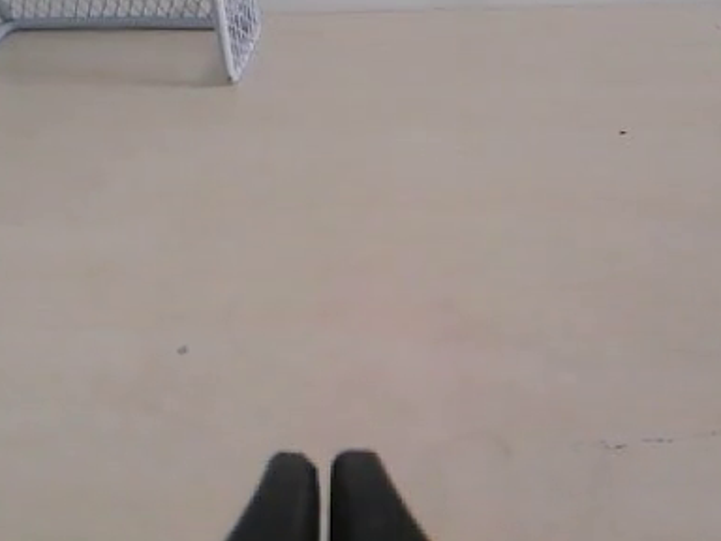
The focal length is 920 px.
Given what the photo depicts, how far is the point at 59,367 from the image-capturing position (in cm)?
39.3

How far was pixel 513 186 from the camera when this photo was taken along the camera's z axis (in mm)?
481

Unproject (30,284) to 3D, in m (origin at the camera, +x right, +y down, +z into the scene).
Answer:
(-0.158, 0.007, 0.441)

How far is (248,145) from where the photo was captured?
0.53m

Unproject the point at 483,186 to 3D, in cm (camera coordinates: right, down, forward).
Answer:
(6.4, -4.3, 48.2)

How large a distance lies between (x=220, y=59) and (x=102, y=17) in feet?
0.37

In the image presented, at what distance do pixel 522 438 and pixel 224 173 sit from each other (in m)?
0.24

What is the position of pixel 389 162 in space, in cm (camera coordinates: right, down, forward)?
(1.6, -5.9, 50.7)

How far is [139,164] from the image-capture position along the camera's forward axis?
20.64 inches

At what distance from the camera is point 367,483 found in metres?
0.11

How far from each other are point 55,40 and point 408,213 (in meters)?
0.35

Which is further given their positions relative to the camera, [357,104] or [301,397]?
[357,104]

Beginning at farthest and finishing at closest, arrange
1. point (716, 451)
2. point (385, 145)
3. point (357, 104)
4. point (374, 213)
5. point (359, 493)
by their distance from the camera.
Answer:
point (357, 104)
point (385, 145)
point (374, 213)
point (716, 451)
point (359, 493)

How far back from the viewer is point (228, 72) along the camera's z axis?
59.3 centimetres

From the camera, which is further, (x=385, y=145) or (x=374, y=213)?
(x=385, y=145)

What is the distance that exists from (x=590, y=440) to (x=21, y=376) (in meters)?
0.23

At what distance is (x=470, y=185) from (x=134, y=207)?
17.8 cm

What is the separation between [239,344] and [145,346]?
4.2cm

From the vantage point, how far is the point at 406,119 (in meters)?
0.54

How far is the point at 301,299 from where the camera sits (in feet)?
1.37

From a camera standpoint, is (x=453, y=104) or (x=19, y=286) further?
(x=453, y=104)

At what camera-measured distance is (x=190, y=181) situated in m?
0.51

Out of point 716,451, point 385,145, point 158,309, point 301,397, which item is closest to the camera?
point 716,451
